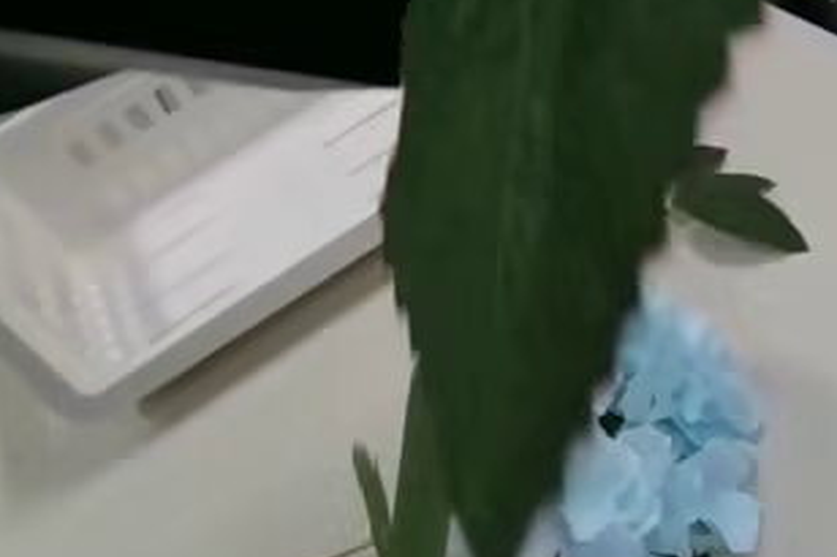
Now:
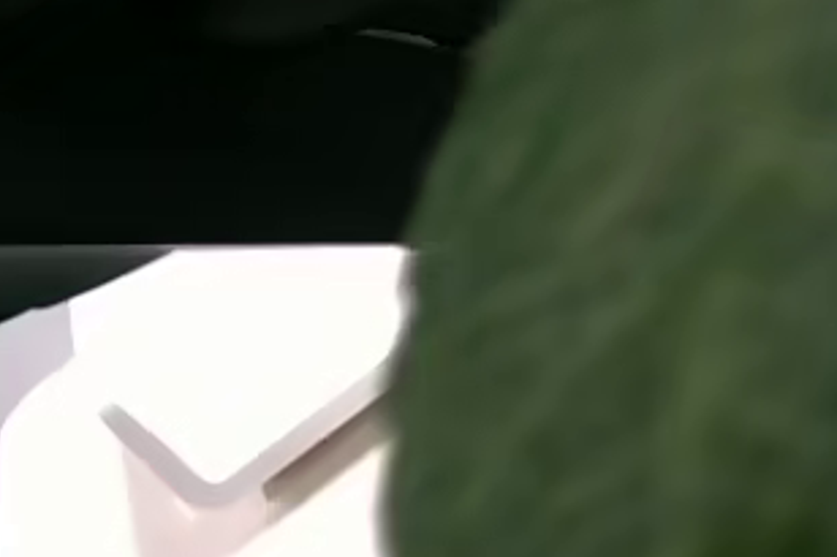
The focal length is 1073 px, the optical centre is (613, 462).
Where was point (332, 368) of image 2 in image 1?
[216, 293]
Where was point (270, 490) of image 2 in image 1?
[146, 407]
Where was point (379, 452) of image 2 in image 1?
[259, 376]
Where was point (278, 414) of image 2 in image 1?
[158, 335]
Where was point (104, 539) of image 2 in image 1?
out of view
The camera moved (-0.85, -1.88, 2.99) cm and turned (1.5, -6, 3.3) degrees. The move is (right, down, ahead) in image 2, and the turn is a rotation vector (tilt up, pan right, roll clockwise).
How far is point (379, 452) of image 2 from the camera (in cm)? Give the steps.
Same point in image 1: (259, 376)
Lens distortion: small
With the camera's turn undone = (259, 376) rotated by (-1.5, 6, -3.3) degrees = (377, 423)
Disparity in y = 423 - 452 = -29 px
Pixels from centre = 423 - 462 = -39 px
Depth = (focal length × move down - pixels from centre × move ahead) / disparity = (1073 × (-1.88) - (-39) × 2.99) / (-29) = (-2017.24 - (-116.61)) / (-29) = -1900.63 / (-29) = 65.5 cm
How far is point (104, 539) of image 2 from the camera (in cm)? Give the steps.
Same point in image 1: out of view, so can't triangulate
Depth ≈ 73.9 cm
